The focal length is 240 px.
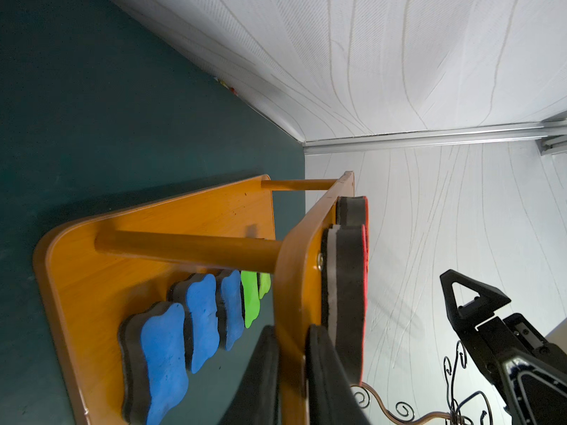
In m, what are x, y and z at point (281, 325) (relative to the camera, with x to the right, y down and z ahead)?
(0.000, 0.035, 0.079)

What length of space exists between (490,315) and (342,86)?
323 mm

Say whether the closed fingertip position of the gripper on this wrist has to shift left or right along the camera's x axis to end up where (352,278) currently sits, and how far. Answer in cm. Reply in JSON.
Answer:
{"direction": "right", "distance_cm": 2.7}

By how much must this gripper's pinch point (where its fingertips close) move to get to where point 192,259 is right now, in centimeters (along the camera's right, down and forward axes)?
(-5.1, -2.6, 2.8)

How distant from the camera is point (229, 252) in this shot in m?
0.12

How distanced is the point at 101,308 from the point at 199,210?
103 millimetres

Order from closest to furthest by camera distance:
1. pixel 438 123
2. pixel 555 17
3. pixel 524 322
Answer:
pixel 555 17, pixel 524 322, pixel 438 123

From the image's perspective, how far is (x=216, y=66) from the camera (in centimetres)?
26.7

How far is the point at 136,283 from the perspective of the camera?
0.568 feet

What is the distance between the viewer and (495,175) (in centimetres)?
56.2

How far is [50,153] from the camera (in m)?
0.13

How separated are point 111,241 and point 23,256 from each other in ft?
0.12

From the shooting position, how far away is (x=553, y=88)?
348 millimetres

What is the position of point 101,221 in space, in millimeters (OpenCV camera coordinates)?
(-109, 5, 148)

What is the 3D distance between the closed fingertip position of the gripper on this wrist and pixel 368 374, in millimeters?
717

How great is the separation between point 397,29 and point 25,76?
275mm

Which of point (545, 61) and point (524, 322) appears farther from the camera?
point (545, 61)

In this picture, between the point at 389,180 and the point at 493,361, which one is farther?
the point at 389,180

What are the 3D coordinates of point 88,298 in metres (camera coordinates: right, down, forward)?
(-0.112, 0.046, 0.144)

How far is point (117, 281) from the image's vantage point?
159mm

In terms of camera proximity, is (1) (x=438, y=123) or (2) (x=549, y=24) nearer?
(2) (x=549, y=24)

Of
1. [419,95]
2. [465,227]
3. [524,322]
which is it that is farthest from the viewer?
[465,227]

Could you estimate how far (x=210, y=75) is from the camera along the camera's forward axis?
0.844 feet

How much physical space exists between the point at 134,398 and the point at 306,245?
0.17 meters

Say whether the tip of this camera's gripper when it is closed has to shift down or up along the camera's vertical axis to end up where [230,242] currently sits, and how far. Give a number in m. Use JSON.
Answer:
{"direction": "up", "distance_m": 0.034}

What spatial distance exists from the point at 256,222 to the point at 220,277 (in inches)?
4.75

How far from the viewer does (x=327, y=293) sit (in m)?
0.11
